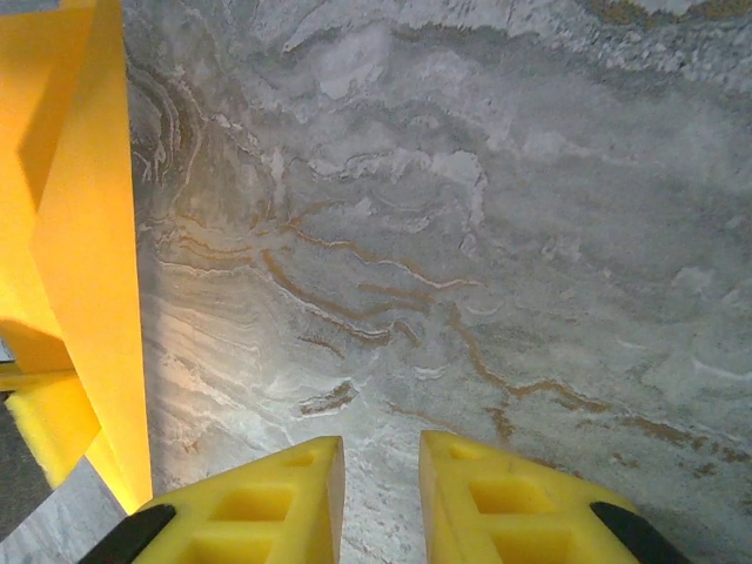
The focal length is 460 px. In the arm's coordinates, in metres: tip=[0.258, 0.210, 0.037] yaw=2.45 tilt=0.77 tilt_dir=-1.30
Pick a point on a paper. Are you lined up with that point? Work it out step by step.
Paper: at (88, 235)
Spot straight below the gripper: (439, 426)
Offset right in the image ≈ -0.110 m
Offset up in the image ≈ 0.051 m
Image right, in the arm's axes = (cos(yaw), sin(yaw)) = (cos(2.45), sin(2.45)) = (-0.770, 0.638)
Image up, in the arm's axes = (-sin(yaw), cos(yaw)) = (-0.638, -0.770)
Move = offset right · image right + offset up · image up = -0.110 · (-0.770, 0.638) + 0.051 · (-0.638, -0.770) = (0.052, -0.109) m
Target = tip + move = (0.258, 0.210) + (0.052, -0.109) = (0.310, 0.101) m
Length of the move = √(0.052² + (-0.109)²) = 0.121 m
Lined up (within 0.02 m)? 0.121 ≥ 0.02, so no
